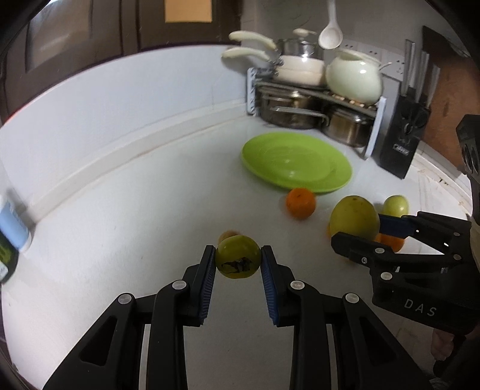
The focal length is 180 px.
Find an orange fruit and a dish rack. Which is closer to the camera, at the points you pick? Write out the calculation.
Orange fruit: at (300, 202), depth ≈ 22.6 cm
Dish rack: at (257, 76), depth ≈ 47.9 cm
Comparison: 22.6 < 47.9
Closer: orange fruit
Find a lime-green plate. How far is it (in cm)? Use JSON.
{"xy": [287, 160], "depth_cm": 34.9}
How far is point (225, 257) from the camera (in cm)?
10.6
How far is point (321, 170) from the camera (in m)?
0.323
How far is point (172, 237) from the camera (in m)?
0.225
